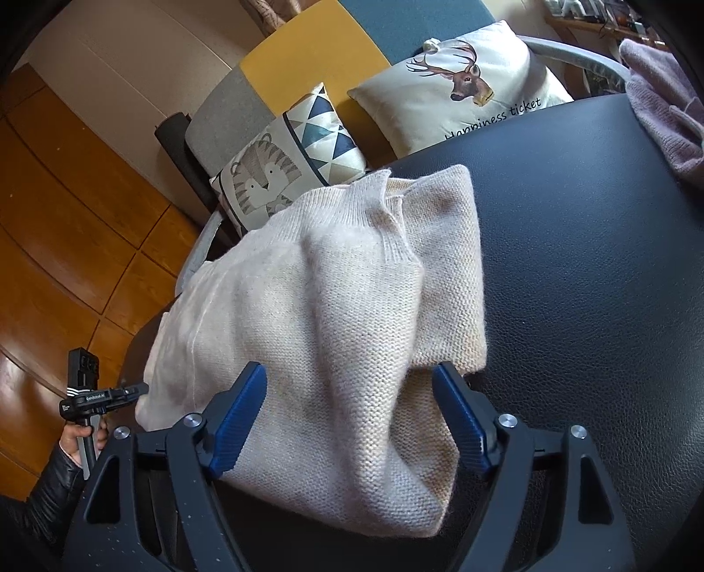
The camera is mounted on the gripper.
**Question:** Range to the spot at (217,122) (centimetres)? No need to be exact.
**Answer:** Depth: 72 cm.

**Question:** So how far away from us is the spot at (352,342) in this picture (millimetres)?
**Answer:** Estimated at 121 mm.

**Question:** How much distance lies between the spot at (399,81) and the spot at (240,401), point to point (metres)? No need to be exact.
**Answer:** That's roughly 0.68 m.

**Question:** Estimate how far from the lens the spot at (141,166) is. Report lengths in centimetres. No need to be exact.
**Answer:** About 103 cm.

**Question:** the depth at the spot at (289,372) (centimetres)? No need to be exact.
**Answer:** 14 cm.

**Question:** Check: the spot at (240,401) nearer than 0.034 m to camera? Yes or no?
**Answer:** No

